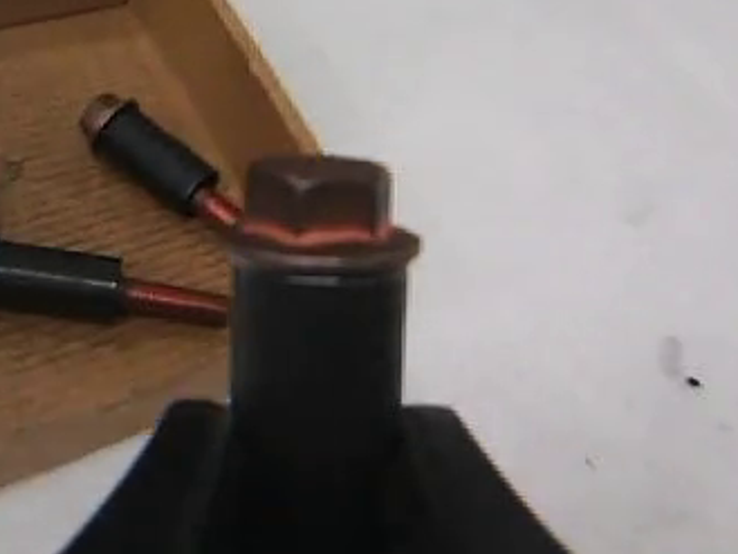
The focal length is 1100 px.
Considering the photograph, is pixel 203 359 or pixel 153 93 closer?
pixel 203 359

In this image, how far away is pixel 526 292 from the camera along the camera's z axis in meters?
0.336

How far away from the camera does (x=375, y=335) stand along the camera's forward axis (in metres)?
0.105

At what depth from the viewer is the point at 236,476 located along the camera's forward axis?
0.110m

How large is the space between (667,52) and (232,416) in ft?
1.109

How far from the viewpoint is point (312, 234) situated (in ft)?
0.339

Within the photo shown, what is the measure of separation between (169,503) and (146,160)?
224 mm

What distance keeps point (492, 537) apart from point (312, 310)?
1.00 inches

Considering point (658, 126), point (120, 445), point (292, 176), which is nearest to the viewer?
point (292, 176)

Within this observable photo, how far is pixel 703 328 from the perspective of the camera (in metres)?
0.345

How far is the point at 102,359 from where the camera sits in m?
0.289

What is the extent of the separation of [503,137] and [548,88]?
0.032 m

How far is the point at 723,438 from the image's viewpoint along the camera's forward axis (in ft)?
1.067

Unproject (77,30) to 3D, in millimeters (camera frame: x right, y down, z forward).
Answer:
(-93, -79, 345)

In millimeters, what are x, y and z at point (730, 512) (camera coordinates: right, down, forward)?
(97, 63, 313)

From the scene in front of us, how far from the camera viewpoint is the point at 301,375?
10.4 cm

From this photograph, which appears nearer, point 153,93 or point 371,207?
point 371,207

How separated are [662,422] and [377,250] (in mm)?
238

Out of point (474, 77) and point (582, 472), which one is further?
point (474, 77)

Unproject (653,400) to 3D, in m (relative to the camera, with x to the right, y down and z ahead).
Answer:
(0.081, 0.035, 0.327)

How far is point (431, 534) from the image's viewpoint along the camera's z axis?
9.6cm

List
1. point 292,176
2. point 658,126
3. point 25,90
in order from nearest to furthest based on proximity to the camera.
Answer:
point 292,176, point 25,90, point 658,126

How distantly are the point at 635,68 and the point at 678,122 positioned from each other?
26 mm
